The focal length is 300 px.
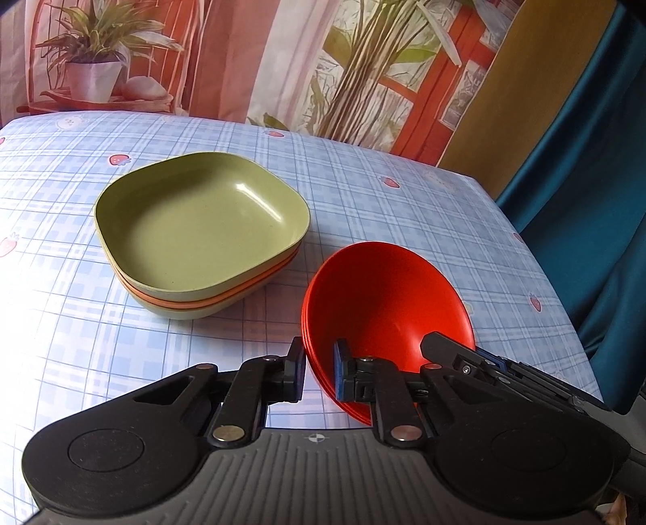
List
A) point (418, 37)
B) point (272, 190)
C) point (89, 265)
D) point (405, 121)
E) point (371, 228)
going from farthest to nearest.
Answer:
1. point (405, 121)
2. point (418, 37)
3. point (371, 228)
4. point (272, 190)
5. point (89, 265)

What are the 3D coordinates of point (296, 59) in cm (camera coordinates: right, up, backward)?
(-3.7, 36.9, -43.0)

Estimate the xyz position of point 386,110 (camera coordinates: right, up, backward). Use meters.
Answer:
(0.131, 0.305, -0.501)

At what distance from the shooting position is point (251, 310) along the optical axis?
0.710ft

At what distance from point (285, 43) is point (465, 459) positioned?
0.56 m

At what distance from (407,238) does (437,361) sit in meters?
0.19

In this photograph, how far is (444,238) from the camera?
1.207ft

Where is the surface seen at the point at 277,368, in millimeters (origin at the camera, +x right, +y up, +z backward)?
(-14, -34, -103)

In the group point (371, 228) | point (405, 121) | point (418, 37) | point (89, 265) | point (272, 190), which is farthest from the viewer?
point (405, 121)

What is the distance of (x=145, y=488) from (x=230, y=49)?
57.0 cm

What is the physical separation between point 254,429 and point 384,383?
1.65 inches

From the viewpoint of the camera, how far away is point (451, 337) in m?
0.19

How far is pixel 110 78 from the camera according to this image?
379 millimetres

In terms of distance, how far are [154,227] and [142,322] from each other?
3.58 inches

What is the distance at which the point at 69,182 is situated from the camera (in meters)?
0.23

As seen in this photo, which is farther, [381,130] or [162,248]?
[381,130]

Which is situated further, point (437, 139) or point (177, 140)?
point (437, 139)

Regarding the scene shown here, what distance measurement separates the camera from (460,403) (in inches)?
2.66

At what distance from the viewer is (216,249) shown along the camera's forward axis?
0.783 feet

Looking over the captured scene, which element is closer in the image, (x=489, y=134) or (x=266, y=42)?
(x=266, y=42)

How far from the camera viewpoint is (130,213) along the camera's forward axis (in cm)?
21.8

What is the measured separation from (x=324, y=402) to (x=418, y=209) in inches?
11.90

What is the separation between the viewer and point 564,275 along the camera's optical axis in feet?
1.33
